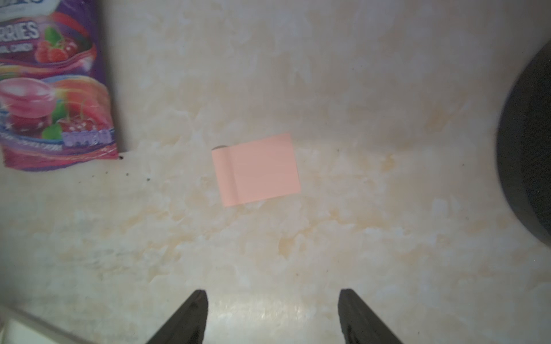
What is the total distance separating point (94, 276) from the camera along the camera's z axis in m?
0.217

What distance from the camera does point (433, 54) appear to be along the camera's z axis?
0.160m

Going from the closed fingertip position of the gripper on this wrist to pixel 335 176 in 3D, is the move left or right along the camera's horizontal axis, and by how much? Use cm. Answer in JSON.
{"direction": "right", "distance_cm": 5.6}

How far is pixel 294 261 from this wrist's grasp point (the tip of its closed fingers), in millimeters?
97

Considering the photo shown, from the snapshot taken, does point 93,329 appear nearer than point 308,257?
No

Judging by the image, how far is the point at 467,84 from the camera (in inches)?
6.25

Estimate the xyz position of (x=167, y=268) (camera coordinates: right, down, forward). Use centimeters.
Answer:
(-11.2, 8.8, 20.5)

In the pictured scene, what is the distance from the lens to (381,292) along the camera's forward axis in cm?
18.0

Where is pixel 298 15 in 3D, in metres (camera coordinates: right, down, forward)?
(0.022, -0.135, 0.169)

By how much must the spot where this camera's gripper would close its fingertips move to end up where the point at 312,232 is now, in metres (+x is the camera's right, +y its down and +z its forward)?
(0.037, -0.004, 0.088)

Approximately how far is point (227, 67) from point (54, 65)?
15.1 centimetres

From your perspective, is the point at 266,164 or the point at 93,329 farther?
the point at 93,329

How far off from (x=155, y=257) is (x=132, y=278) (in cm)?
3.8

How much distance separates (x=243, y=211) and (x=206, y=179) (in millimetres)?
47

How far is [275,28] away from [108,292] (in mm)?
310

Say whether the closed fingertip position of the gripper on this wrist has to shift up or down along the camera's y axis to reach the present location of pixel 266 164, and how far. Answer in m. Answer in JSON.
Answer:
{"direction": "up", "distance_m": 0.064}

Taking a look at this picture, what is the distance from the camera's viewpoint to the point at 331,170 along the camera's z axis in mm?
177

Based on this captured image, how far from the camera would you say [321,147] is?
6.93 inches

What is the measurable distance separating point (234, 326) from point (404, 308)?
167 millimetres

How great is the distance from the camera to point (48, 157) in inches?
7.48

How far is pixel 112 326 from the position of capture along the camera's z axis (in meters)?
0.219

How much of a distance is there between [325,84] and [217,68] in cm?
10.1

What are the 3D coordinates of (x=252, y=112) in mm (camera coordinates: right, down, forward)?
(-20, -59, 181)

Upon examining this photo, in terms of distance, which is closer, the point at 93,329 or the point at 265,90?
the point at 265,90

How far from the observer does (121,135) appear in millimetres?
198
